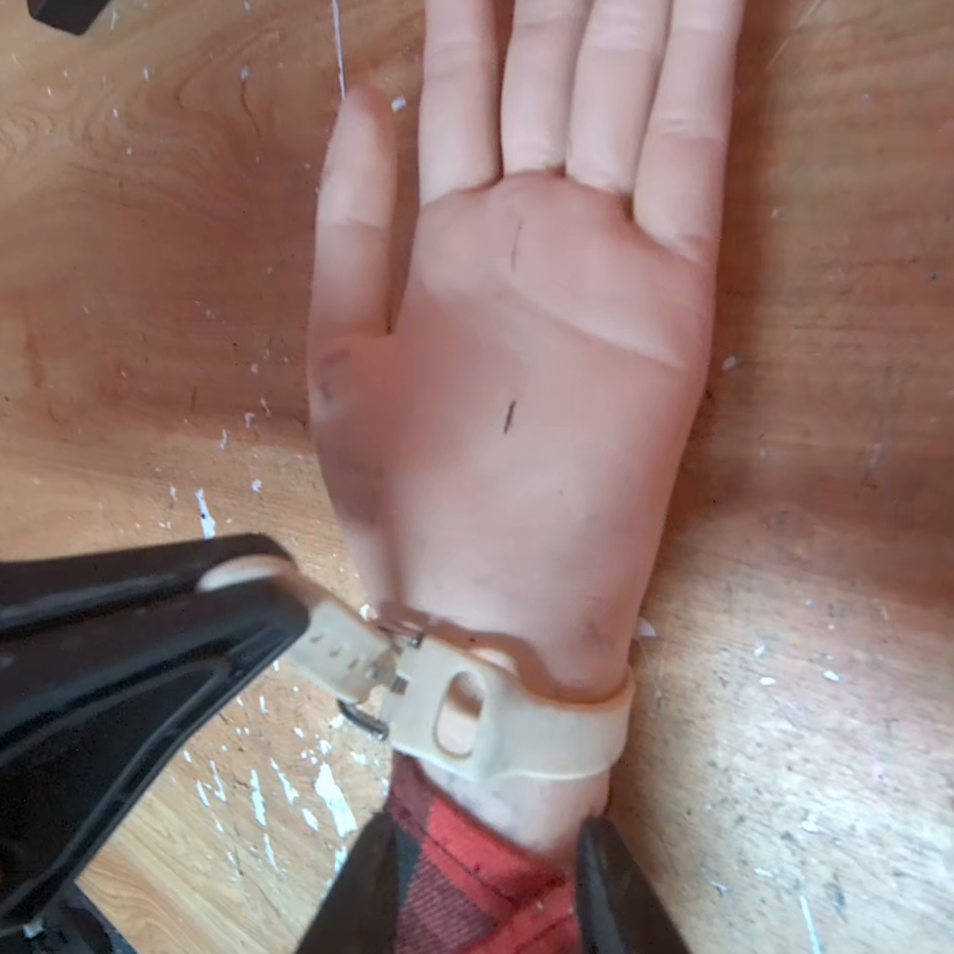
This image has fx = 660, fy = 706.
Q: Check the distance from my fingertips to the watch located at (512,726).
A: My estimate: 26 millimeters.
